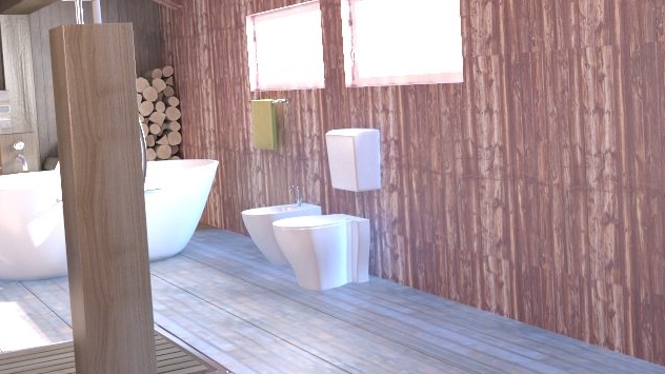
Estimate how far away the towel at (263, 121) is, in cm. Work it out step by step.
Edge pixels: (262, 99), (265, 149)
Physical span ≈ 36.6 cm
Span in pixels = √((265 − 262)² + (149 − 99)²) = 50 px
Focal length ≈ 930 px
Distance = focal length × physical span / span in pixels = 930 × 36.6 / 50 = 680.8 cm
